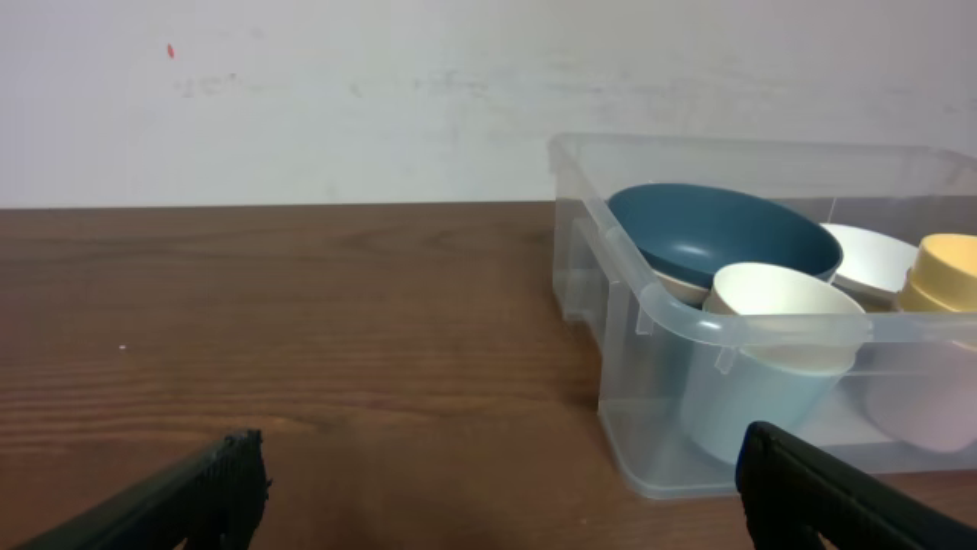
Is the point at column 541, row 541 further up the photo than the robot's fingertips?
No.
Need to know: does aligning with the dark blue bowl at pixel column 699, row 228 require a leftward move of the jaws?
No
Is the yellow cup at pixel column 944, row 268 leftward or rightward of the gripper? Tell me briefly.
Right, that's it.
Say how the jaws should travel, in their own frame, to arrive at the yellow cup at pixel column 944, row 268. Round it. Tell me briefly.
Move 25cm to the right, 4cm down and 17cm forward.
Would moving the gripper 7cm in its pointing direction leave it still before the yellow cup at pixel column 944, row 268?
Yes
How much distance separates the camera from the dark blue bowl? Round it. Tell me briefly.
About 44cm from the camera.
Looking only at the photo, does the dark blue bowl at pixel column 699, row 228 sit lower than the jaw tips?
No.
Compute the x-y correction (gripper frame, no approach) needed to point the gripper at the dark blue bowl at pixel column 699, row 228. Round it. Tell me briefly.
You'd move 18cm to the right and 8cm down.
